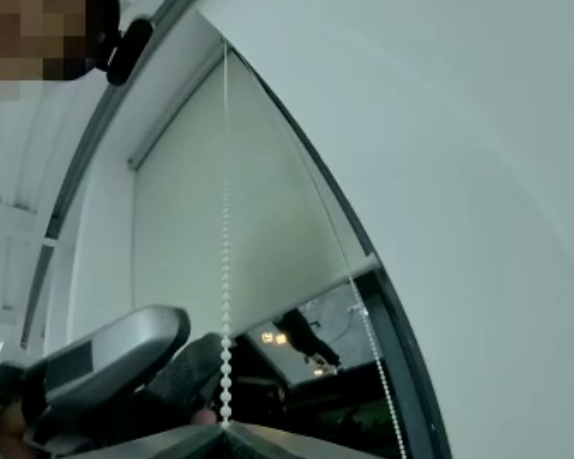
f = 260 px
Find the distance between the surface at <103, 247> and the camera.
83.4 centimeters
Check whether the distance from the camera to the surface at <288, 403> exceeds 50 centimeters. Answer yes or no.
Yes
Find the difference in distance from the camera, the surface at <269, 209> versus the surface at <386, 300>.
16.4 centimeters
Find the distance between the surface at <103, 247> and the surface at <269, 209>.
70.6 centimeters
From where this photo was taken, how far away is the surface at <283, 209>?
54.2 centimeters
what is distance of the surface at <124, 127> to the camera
114.9 centimeters
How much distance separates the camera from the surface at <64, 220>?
146.7 centimeters
